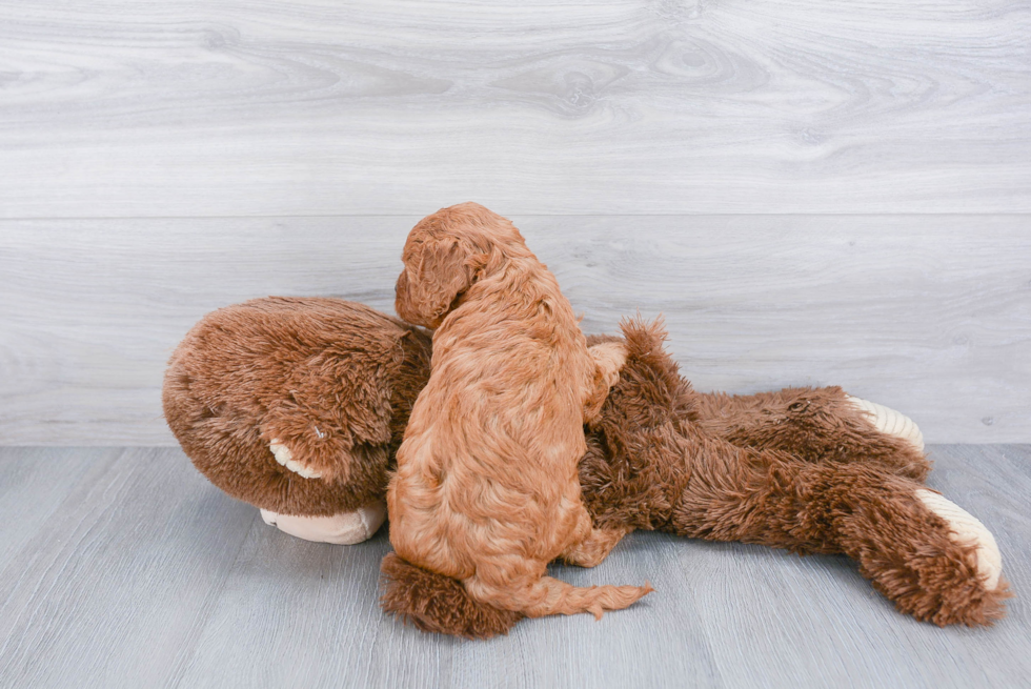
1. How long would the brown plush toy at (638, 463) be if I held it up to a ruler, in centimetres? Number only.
67.6
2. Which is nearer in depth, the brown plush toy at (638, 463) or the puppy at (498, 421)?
puppy
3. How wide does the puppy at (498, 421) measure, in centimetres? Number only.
14.1
